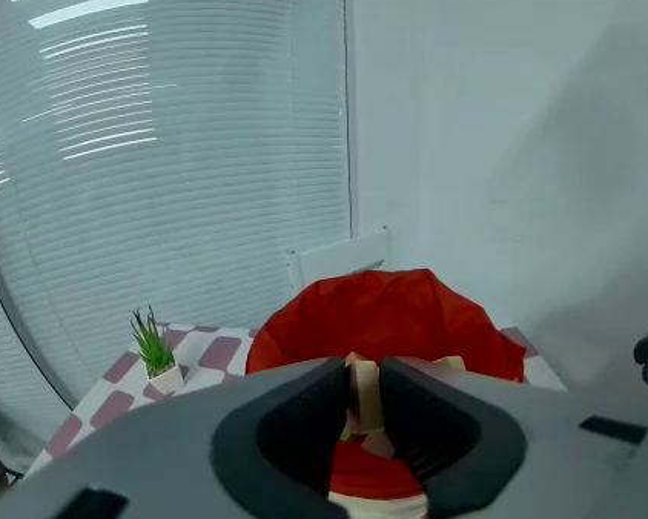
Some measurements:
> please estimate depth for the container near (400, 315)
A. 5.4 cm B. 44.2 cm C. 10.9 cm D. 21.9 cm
D
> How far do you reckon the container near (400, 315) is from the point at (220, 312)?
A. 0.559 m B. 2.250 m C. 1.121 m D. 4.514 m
A
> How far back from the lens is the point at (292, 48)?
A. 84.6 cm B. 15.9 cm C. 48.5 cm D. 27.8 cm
C
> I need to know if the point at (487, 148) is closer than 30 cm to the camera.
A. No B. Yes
A
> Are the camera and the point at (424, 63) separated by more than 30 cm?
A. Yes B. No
A
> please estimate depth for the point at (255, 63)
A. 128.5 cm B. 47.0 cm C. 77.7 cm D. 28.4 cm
B
